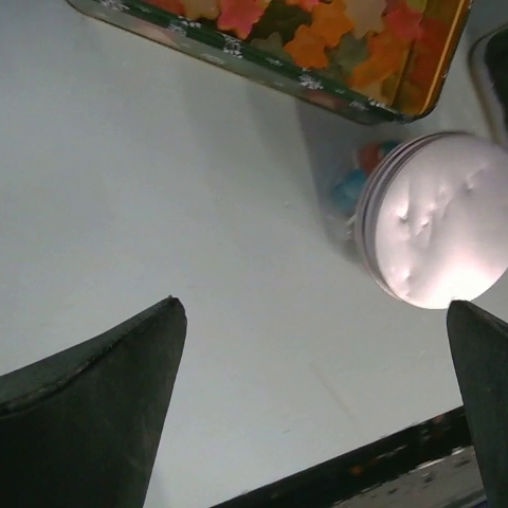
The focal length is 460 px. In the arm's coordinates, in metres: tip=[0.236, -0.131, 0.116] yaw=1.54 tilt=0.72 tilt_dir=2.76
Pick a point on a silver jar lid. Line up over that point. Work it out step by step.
Silver jar lid: at (442, 206)
Going straight down, the gripper lands at: (257, 246)
Offset right in the image ≈ 0.072 m
Offset up in the image ≈ 0.026 m
Image right, in the arm's axes = (cos(yaw), sin(yaw)) = (cos(1.54), sin(1.54)) = (0.031, 1.000)
Image up, in the arm's axes = (-sin(yaw), cos(yaw)) = (-1.000, 0.031)
Move = offset right · image right + offset up · image up = 0.072 · (0.031, 1.000) + 0.026 · (-1.000, 0.031) = (-0.024, 0.073) m
Target = tip + move = (0.236, -0.131) + (-0.024, 0.073) = (0.212, -0.058) m
Distance to move = √((-0.024)² + 0.073²) = 0.077 m
Already lined up (within 0.02 m)? 0.077 ≥ 0.02, so no
